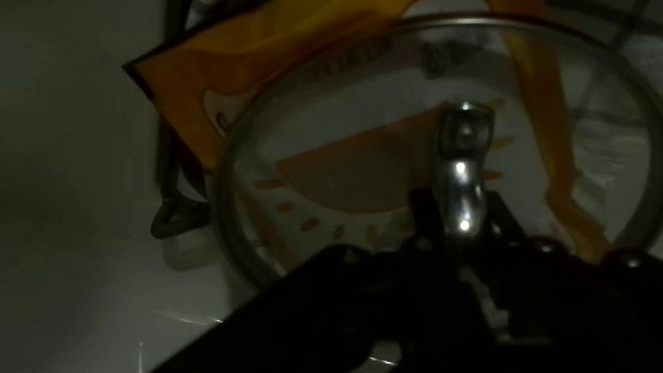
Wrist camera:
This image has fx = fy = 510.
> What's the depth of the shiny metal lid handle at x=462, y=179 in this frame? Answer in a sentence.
The distance between the camera and the shiny metal lid handle at x=462, y=179 comes out to 158 mm.
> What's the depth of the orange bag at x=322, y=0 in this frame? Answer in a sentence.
The distance between the camera and the orange bag at x=322, y=0 comes out to 150 mm.
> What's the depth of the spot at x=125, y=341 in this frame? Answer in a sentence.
The distance between the camera and the spot at x=125, y=341 comes out to 352 mm.
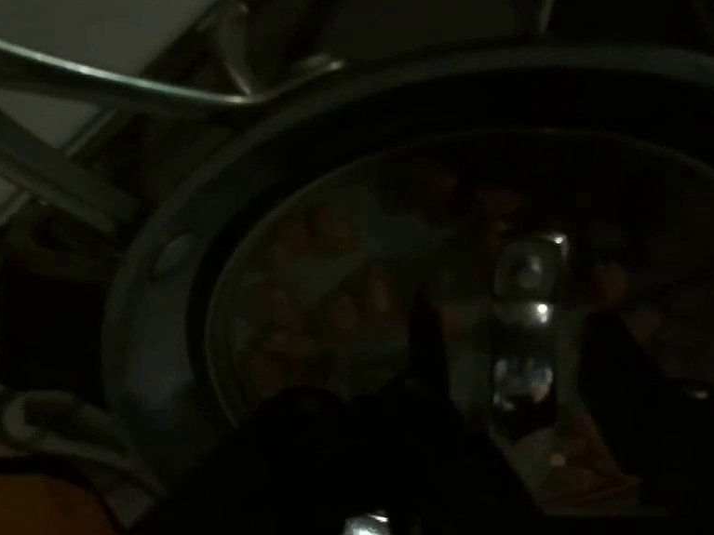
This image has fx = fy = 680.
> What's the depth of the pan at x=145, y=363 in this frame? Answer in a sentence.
The distance between the camera and the pan at x=145, y=363 comes out to 175 mm.
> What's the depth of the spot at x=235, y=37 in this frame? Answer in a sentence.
The distance between the camera and the spot at x=235, y=37 comes out to 180 mm.
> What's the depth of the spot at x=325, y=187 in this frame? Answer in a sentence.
The distance between the camera and the spot at x=325, y=187 comes out to 161 mm.
